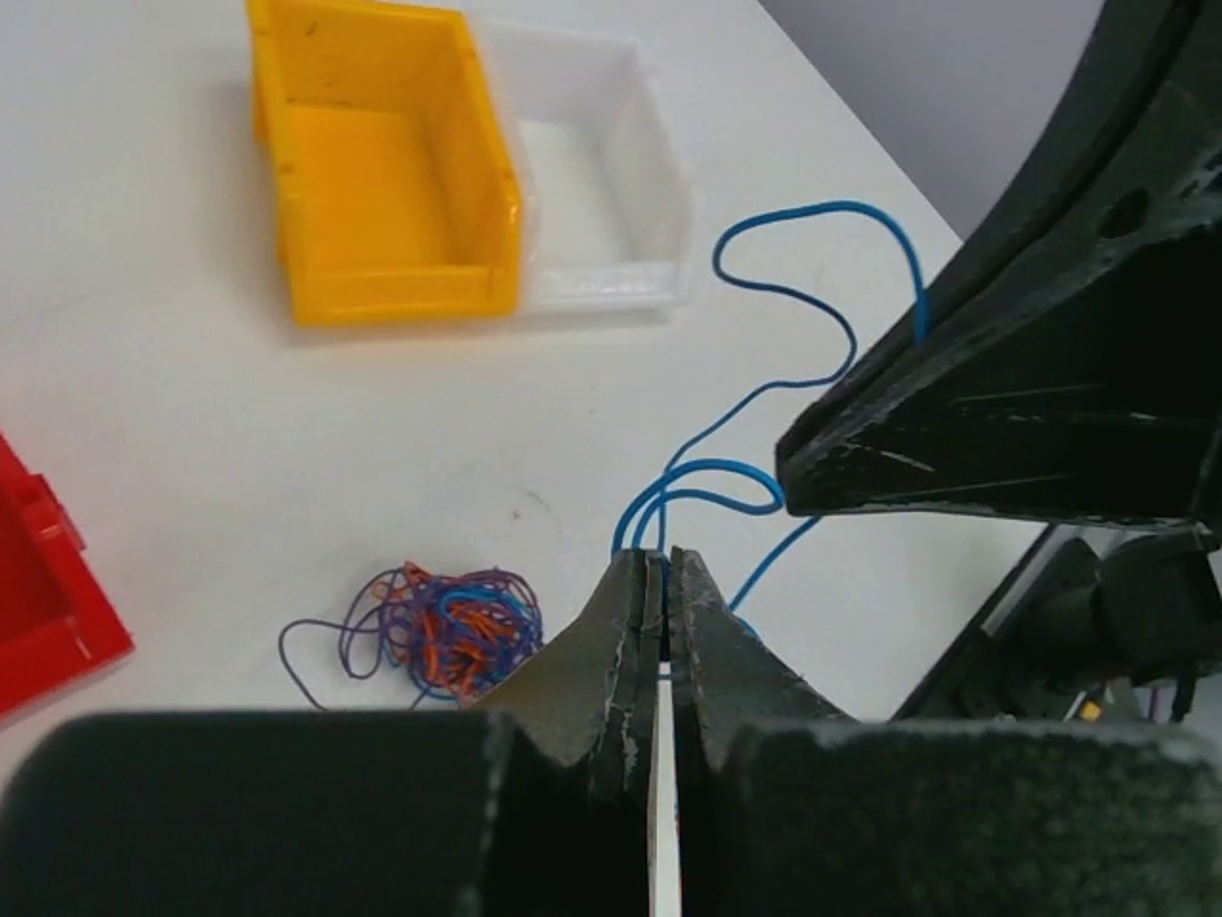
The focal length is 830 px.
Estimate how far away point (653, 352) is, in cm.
54.4
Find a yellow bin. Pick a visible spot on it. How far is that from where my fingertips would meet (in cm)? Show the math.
Where the fingertips would meet: at (660, 568), depth ≈ 14.9 cm
Yellow bin: at (375, 115), depth ≈ 52.6 cm
Ahead = object depth − fingertip depth = 52.6 − 14.9 = 37.7 cm
Right of the fingertips ≈ -18.7 cm
Down from the fingertips ≈ -24.4 cm
Distance = √(ahead² + right² + down²) = √(37.7² + (-18.7)² + (-24.4)²) = 48.6 cm
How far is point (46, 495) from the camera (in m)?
0.302
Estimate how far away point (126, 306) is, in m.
0.419
